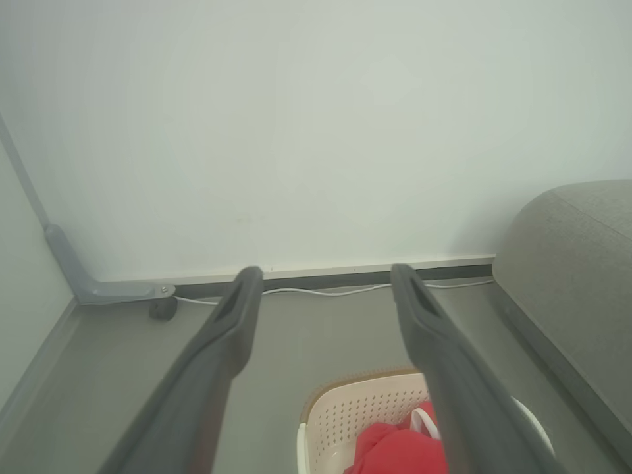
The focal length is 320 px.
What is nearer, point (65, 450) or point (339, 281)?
point (65, 450)

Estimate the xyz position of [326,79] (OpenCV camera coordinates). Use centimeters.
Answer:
(2.2, -28.7, 59.5)

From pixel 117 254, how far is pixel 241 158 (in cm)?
37.3

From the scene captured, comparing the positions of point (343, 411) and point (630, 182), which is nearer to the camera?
point (343, 411)

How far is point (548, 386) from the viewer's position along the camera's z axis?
59.4 centimetres

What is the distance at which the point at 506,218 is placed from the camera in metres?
0.814

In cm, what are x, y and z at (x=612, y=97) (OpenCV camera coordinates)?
(65.7, -31.1, 65.7)

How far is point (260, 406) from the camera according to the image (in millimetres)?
581

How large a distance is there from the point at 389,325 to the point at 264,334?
0.293 meters

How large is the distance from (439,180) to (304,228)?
333mm

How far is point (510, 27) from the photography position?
1.873 feet

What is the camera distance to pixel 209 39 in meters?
0.545

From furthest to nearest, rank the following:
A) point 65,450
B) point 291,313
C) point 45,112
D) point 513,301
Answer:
1. point 291,313
2. point 513,301
3. point 45,112
4. point 65,450

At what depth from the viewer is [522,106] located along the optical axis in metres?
0.654

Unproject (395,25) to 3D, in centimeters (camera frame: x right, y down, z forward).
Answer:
(14.0, -36.9, 55.6)

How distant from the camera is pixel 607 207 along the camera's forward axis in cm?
50.7

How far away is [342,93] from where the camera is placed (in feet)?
2.005

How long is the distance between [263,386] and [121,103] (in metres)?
0.580

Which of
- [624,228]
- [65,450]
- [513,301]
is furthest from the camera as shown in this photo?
[513,301]

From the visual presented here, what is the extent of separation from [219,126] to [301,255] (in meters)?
0.348

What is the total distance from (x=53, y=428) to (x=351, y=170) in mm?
740

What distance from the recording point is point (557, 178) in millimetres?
759

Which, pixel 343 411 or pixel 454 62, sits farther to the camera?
pixel 454 62
